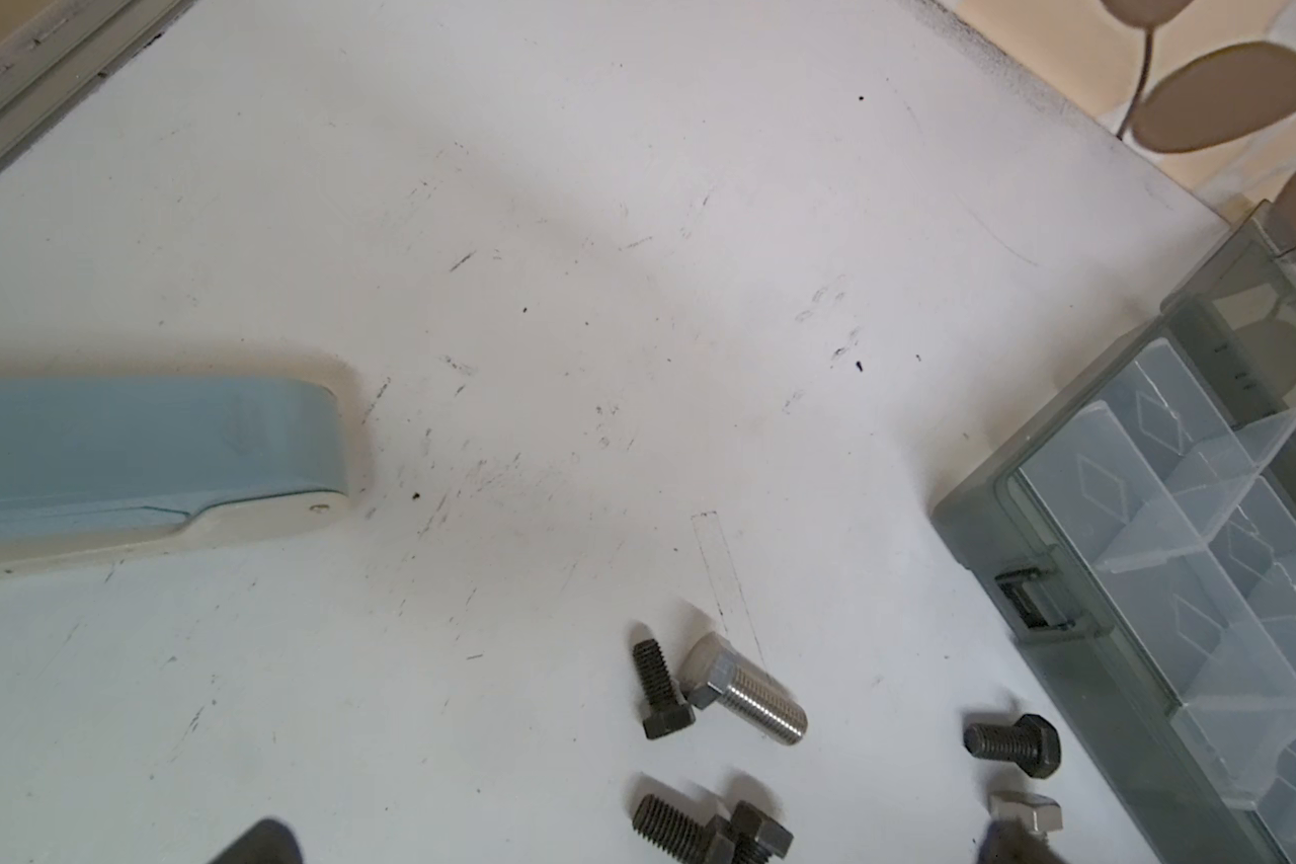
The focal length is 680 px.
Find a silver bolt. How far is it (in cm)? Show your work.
Location: (721, 676)
Edges: (687, 655), (796, 742)
Size in pixels = √((796 - 687)² + (742 - 655)²) = 139 px
Actual size ≈ 5.3 cm
Distance from the camera = focal length · actual size / size in pixels = 680 · 5.3 / 139 = 25.9 cm
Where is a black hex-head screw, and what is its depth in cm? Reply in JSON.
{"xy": [761, 837], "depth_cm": 23.8}
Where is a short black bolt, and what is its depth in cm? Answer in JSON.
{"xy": [1025, 743], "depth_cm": 28.6}
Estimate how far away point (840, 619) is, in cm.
29.4
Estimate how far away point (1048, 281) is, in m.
0.40
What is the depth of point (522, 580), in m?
0.26
